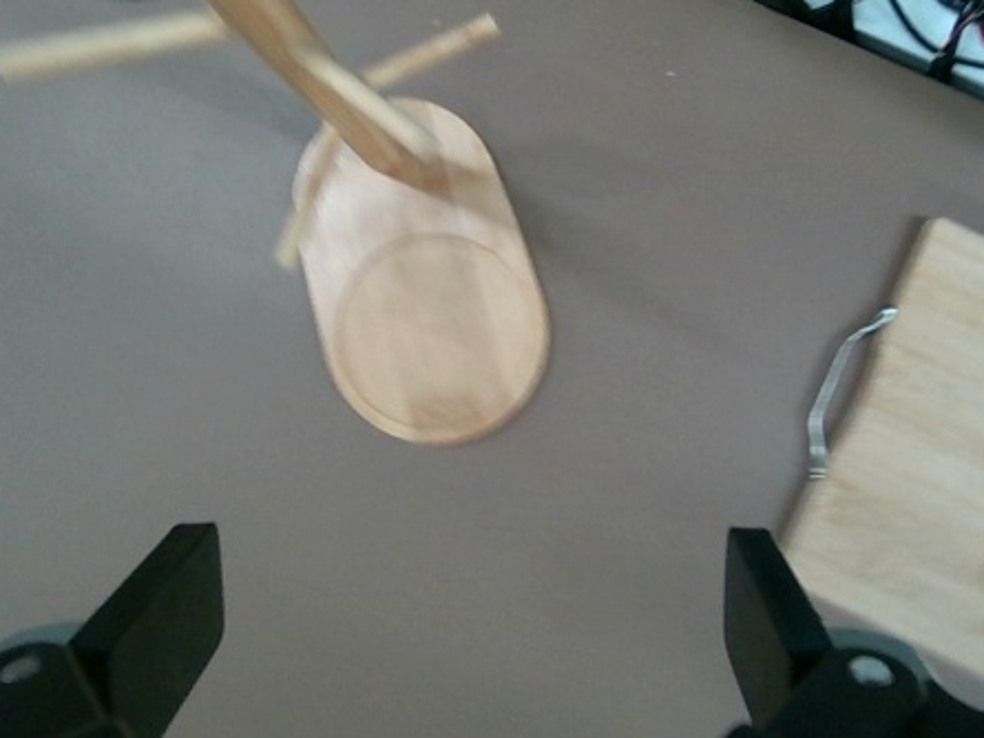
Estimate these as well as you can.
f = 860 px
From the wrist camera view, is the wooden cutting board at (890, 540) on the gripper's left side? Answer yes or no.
No.
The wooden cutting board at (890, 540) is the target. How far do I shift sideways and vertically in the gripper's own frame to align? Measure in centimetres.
Right 22.3 cm, down 13.6 cm.
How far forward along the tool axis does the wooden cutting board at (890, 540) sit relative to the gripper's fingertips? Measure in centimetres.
32.6 cm.
